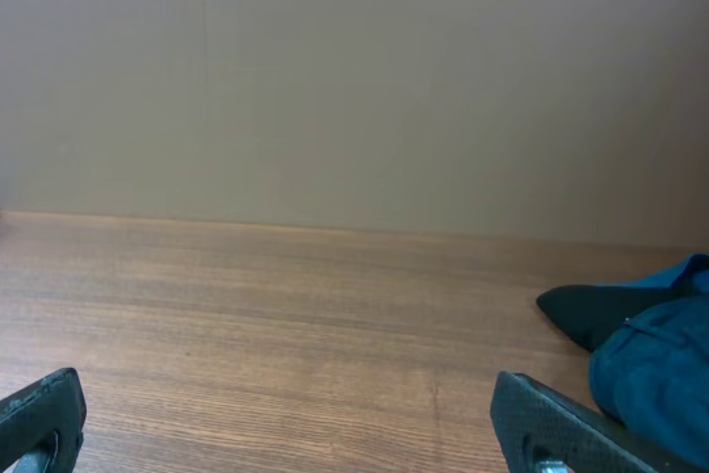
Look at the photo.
I want to know the distance between the gripper fingertips and the dark garment at (657,365). Roughly 32.4 cm.
